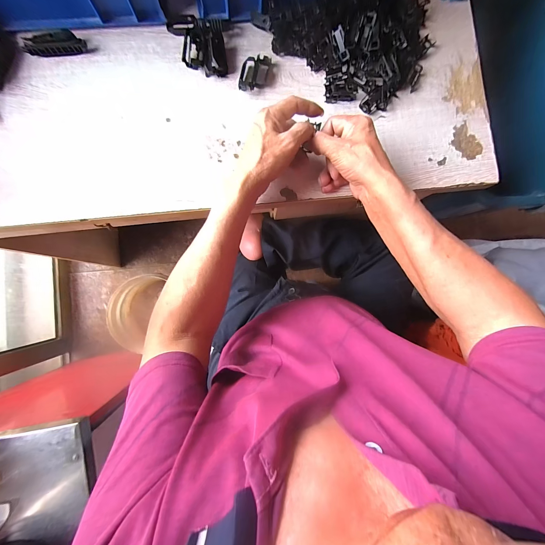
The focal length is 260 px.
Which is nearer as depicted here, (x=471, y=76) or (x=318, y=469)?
(x=318, y=469)

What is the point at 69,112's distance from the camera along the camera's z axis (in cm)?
37.3

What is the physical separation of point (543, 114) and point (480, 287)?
29.39 inches

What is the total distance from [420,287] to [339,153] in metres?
0.201

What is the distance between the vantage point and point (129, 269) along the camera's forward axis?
1.103m

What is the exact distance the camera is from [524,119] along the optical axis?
0.715 m

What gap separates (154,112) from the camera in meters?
0.382

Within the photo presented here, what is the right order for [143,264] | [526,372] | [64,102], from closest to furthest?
[526,372] < [64,102] < [143,264]

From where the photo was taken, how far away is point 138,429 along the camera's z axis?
0.231 m

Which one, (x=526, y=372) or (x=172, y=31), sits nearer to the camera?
(x=526, y=372)

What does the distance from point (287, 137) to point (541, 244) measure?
2.812ft

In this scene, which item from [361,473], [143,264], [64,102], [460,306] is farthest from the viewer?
[143,264]

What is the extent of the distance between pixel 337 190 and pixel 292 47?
0.228 m

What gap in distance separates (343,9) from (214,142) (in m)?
0.258

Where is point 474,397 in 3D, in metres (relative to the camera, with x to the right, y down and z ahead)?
(0.167, 0.103, 0.215)

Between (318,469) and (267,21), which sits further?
(267,21)

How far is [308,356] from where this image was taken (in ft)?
0.975

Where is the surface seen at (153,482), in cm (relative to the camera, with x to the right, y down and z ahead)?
(-8.6, 15.2, 18.8)

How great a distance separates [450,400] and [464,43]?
0.559 m

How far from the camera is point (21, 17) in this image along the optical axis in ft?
1.152

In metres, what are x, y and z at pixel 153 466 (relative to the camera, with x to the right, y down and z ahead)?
(-0.092, 0.149, 0.200)

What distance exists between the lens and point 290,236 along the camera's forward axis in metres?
0.571

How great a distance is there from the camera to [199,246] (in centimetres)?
32.9
